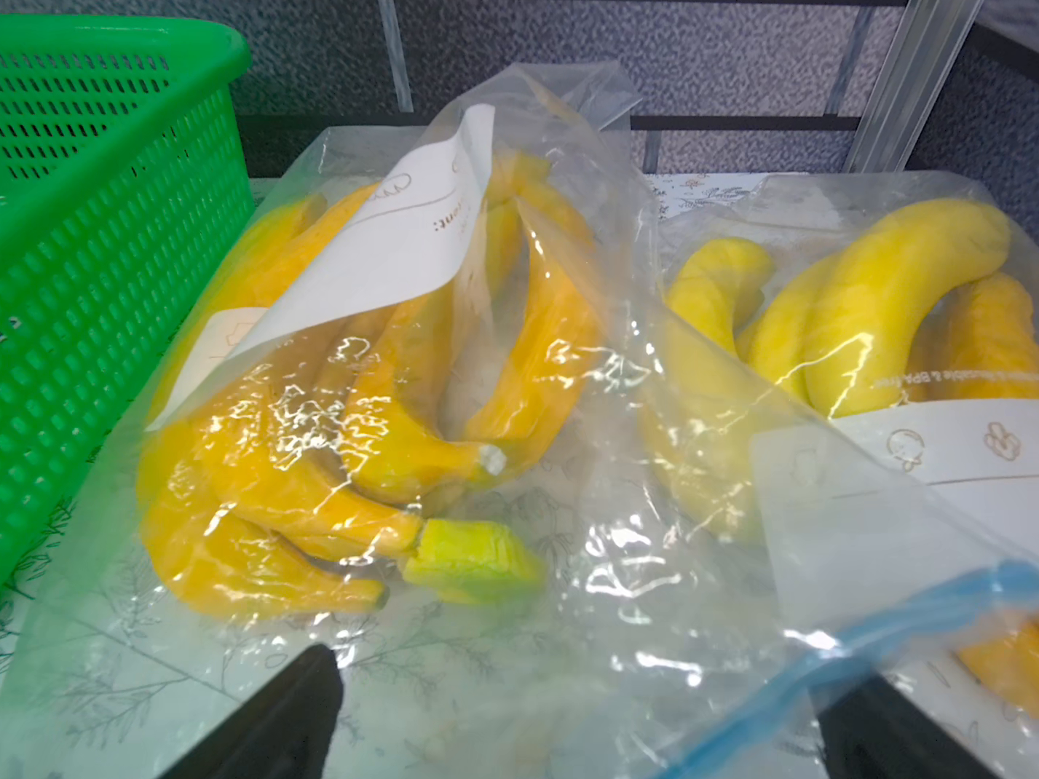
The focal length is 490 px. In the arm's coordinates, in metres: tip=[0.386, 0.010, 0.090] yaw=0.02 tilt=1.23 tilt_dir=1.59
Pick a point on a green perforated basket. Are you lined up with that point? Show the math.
Green perforated basket: at (13, 216)
Spot straight below the gripper: (566, 756)
Error right in the picture ≈ -0.178 m
Error up in the picture ≈ 0.113 m
Picture right, in the arm's axes = (cos(yaw), sin(yaw)) = (cos(0.02), sin(0.02)) = (1.000, 0.020)
Picture up, in the arm's axes = (-sin(yaw), cos(yaw)) = (-0.020, 1.000)
Move = error right × picture right + error up × picture up = -0.178 × (1.000, 0.020) + 0.113 × (-0.020, 1.000) = (-0.180, 0.109) m
Target = tip + move = (0.386, 0.010) + (-0.180, 0.109) = (0.206, 0.119) m
Length of the move = √((-0.180)² + 0.109²) = 0.210 m
Lined up (within 0.02 m)? 0.210 ≥ 0.02, so no
